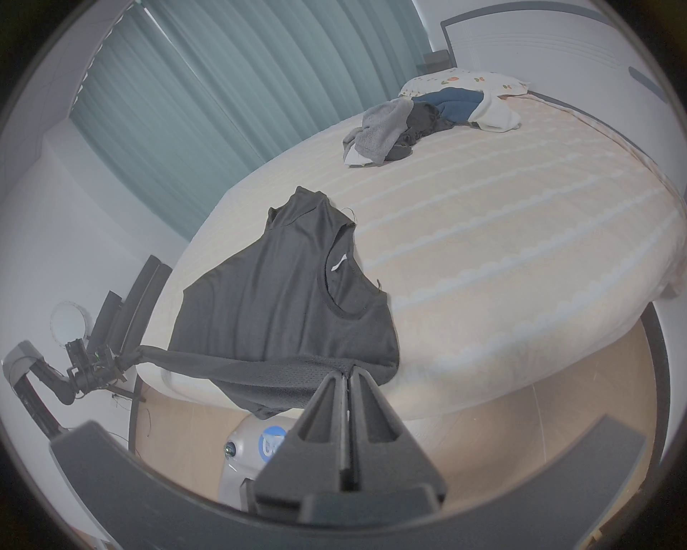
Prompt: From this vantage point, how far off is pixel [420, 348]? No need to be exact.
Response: Roughly 170 mm.

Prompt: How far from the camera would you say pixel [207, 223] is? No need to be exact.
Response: It's about 1003 mm away.

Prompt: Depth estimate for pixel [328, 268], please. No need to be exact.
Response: That's 286 mm.

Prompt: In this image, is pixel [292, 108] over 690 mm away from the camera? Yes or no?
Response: Yes

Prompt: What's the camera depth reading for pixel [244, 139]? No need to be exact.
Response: 1299 mm.

